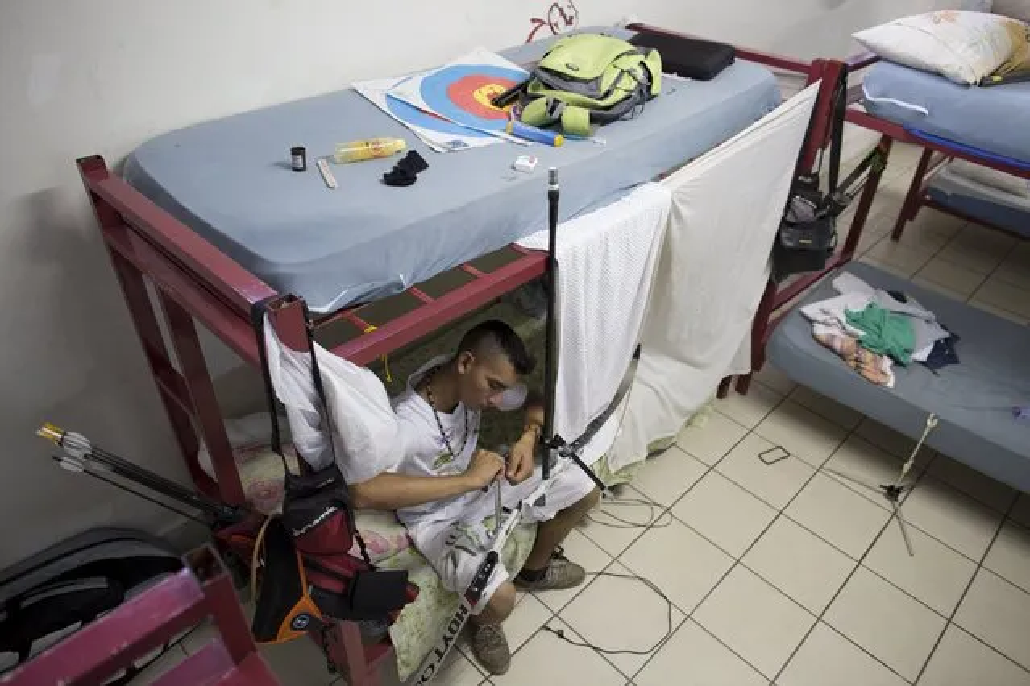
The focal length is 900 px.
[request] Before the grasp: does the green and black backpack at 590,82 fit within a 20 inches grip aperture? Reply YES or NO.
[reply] YES.
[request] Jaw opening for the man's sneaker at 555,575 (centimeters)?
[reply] About 11.2 centimeters.
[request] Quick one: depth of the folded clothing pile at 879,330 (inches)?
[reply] About 136.4 inches.
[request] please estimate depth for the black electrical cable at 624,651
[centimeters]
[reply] About 277.1 centimeters.
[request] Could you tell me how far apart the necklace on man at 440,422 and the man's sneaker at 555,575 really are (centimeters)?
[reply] About 70.8 centimeters.
